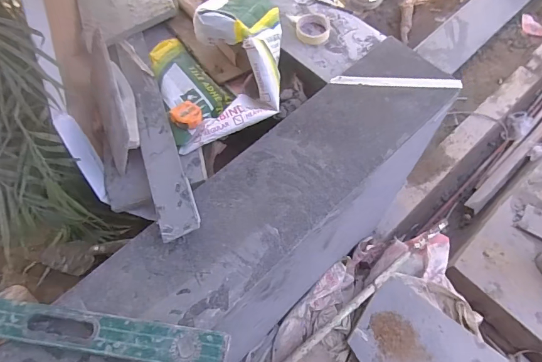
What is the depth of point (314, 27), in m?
0.929
